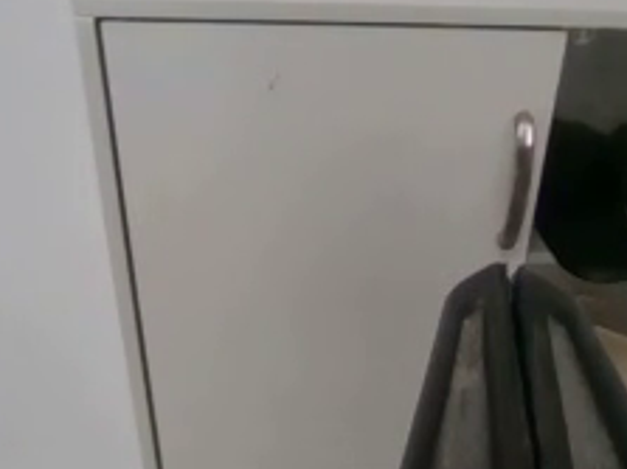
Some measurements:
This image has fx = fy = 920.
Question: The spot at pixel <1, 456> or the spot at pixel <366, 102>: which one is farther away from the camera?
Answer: The spot at pixel <1, 456>.

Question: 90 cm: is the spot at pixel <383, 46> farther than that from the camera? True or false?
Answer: False.

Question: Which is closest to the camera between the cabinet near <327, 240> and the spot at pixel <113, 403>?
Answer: The cabinet near <327, 240>.

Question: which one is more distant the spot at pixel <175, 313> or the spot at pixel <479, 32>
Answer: The spot at pixel <175, 313>.

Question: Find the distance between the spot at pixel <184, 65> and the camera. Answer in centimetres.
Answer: About 53.8 cm.

